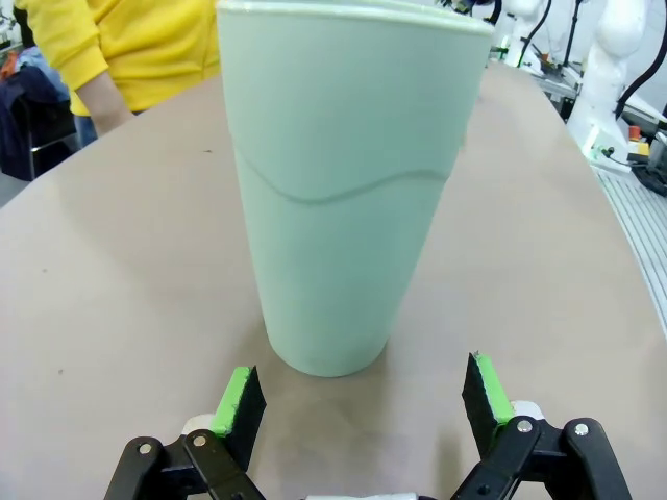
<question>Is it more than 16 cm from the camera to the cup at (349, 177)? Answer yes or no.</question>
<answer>no</answer>
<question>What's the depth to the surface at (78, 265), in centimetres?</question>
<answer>The depth of the surface at (78, 265) is 22.5 cm.</answer>
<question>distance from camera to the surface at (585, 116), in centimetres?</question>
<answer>The surface at (585, 116) sits 74.5 cm from the camera.</answer>
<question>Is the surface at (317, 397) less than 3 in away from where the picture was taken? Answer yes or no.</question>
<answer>no</answer>
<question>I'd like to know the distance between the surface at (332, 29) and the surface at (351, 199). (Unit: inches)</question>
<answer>A straight line from the surface at (332, 29) to the surface at (351, 199) would be 1.8 in long.</answer>
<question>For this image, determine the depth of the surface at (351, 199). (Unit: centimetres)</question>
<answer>The surface at (351, 199) lies at roughly 10.2 cm from the camera.</answer>
